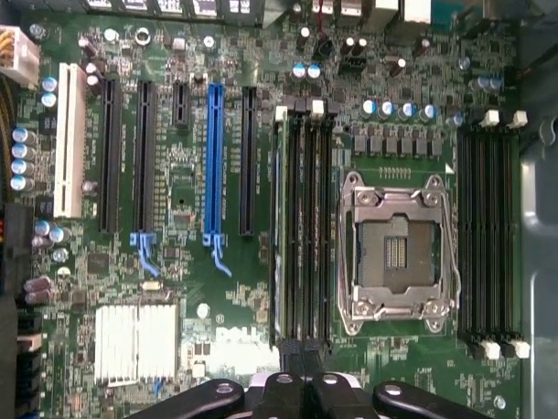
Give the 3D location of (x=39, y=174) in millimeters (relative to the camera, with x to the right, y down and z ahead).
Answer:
(-140, -21, 210)

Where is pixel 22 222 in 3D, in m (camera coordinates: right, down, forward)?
(-0.141, 0.007, 0.196)

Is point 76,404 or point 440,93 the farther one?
point 440,93

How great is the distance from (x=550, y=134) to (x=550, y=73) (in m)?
0.04

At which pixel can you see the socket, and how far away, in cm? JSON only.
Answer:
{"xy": [393, 254], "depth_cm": 23.0}

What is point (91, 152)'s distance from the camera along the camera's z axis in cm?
21.4

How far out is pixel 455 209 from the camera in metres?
0.24

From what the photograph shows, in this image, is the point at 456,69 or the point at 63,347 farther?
the point at 456,69

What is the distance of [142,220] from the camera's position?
0.21 m

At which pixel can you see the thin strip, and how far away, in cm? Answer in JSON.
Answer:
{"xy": [282, 230], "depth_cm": 21.2}

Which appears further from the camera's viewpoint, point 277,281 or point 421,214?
point 421,214

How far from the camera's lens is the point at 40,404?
0.671 feet

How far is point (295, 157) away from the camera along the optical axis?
226 millimetres

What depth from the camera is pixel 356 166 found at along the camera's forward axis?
232mm

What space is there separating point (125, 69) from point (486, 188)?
0.24m

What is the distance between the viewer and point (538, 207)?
0.772 ft

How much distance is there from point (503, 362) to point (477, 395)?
0.03m

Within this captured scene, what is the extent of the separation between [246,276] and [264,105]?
0.11 meters

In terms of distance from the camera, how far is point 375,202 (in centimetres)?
23.0
